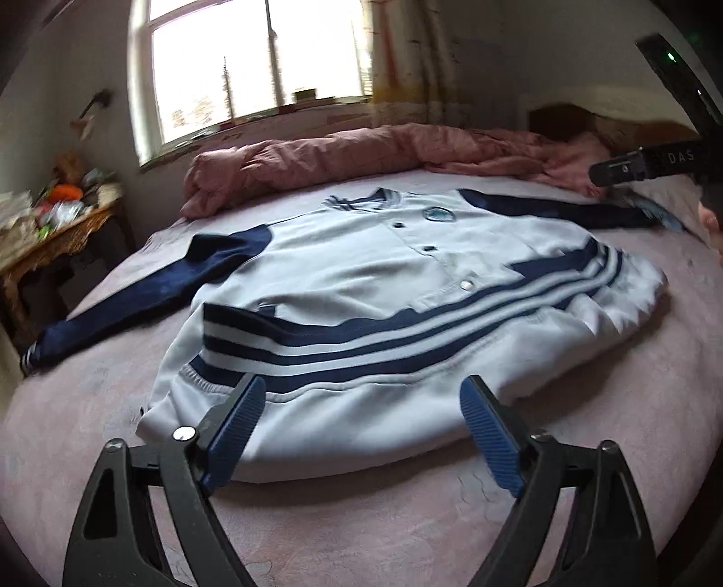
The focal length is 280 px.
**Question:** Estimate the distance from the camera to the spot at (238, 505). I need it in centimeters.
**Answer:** 10.6cm

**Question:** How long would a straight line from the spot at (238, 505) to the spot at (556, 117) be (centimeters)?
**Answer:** 182.5cm

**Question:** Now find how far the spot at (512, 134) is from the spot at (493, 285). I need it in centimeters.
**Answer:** 106.8cm

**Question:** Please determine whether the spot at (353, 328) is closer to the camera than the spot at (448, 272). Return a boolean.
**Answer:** true

